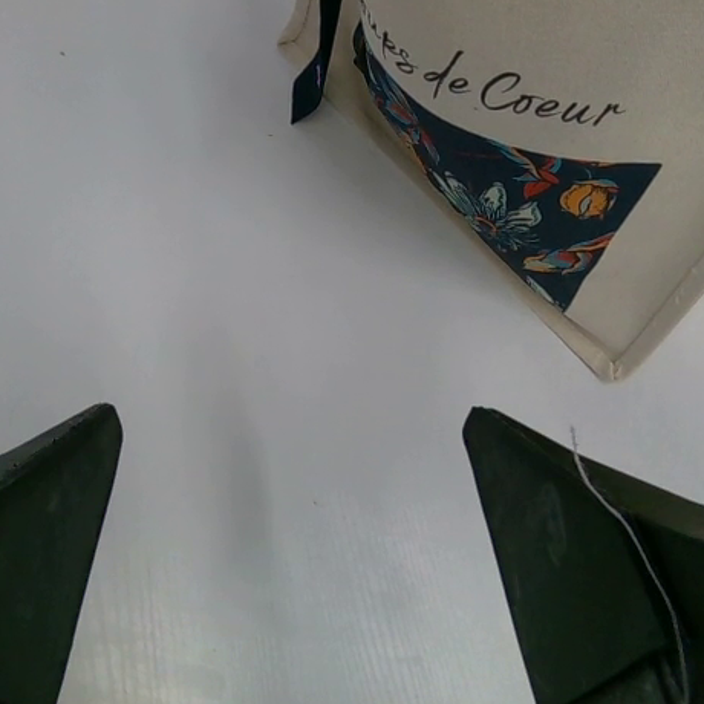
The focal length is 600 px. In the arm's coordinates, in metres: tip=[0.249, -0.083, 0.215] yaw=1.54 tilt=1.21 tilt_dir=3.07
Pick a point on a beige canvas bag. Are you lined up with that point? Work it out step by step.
Beige canvas bag: pixel (672, 68)
Spot straight below the gripper: (268, 499)
Gap right in the picture ≈ 0.135 m
Gap up in the picture ≈ 0.136 m
Picture right, in the arm's axes = (cos(yaw), sin(yaw)) = (cos(1.54), sin(1.54)) = (0.031, 1.000)
Picture up, in the arm's axes = (-sin(yaw), cos(yaw)) = (-1.000, 0.031)
Move = gap right × picture right + gap up × picture up = 0.135 × (0.031, 1.000) + 0.136 × (-1.000, 0.031) = (-0.132, 0.139) m
Target = tip + move = (0.249, -0.083) + (-0.132, 0.139) = (0.117, 0.056) m
Distance to move = √((-0.132)² + 0.139²) = 0.192 m
Lined up (within 0.02 m)? 0.192 ≥ 0.02, so no
